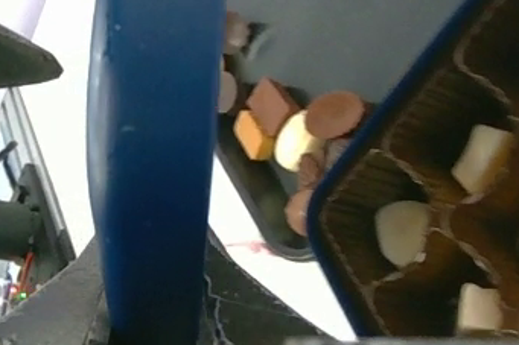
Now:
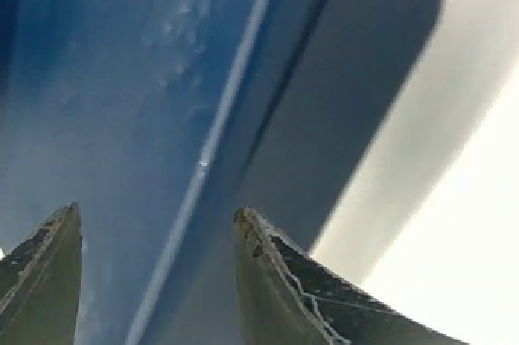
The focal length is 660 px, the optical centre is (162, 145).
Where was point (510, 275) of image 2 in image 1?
out of view
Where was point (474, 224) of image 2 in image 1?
out of view
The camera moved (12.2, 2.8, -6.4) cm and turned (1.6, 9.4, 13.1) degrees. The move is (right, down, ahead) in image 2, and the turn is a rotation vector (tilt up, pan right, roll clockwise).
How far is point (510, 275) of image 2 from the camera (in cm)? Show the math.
Match in image 1: out of view, so can't triangulate
Estimated depth ≈ 18.0 cm
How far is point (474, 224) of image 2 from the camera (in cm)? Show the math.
Match in image 1: out of view, so can't triangulate
Estimated depth ≈ 18.8 cm
